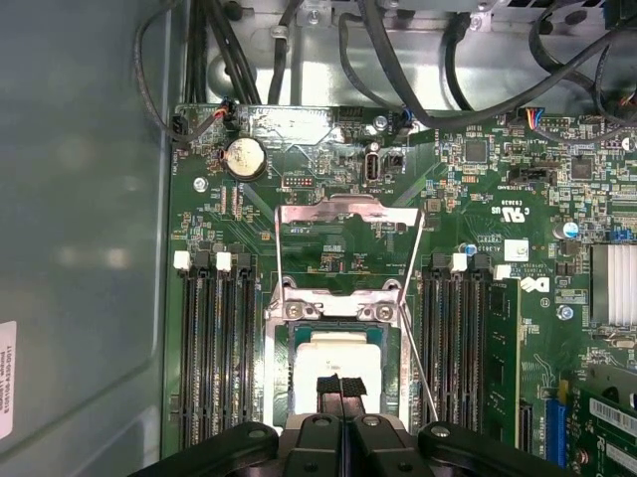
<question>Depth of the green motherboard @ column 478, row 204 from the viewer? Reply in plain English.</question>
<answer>It's 8.3 inches away.</answer>
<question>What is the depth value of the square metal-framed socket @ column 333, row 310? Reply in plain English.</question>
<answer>The square metal-framed socket @ column 333, row 310 sits about 8.0 inches away.</answer>
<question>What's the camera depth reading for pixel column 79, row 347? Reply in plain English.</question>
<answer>5.3 inches, roughly.</answer>
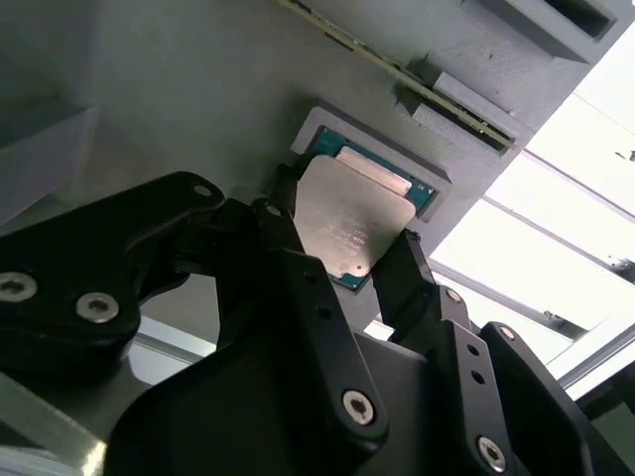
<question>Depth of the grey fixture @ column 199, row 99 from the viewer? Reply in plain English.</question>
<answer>It's 5.5 inches away.</answer>
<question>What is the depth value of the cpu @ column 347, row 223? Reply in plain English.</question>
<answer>The cpu @ column 347, row 223 sits about 5.6 inches away.</answer>
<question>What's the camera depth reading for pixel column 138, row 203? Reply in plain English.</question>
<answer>3.5 inches, roughly.</answer>
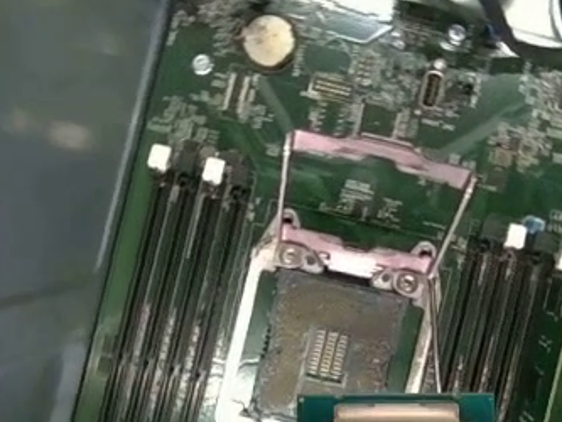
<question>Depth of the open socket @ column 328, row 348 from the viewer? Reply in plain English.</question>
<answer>It's 10.2 inches away.</answer>
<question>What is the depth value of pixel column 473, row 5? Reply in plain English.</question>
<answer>Pixel column 473, row 5 sits about 10.8 inches away.</answer>
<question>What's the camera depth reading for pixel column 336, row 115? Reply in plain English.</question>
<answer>10.5 inches, roughly.</answer>
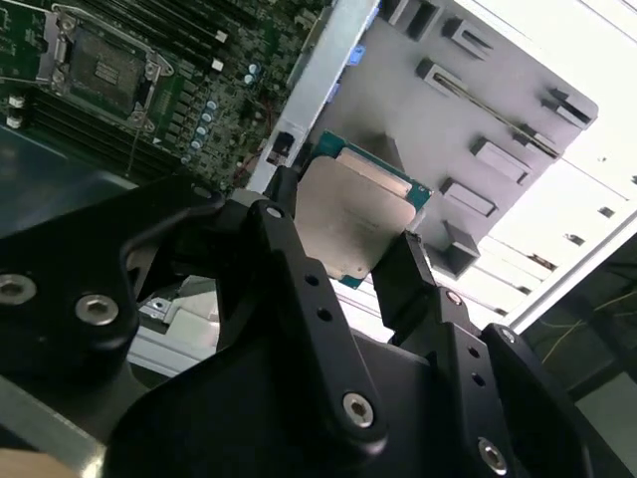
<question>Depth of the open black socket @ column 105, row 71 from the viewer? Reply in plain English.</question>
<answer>It's 13.2 inches away.</answer>
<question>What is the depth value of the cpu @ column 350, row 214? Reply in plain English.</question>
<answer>The cpu @ column 350, row 214 sits about 5.6 inches away.</answer>
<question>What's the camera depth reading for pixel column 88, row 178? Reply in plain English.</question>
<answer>14.6 inches, roughly.</answer>
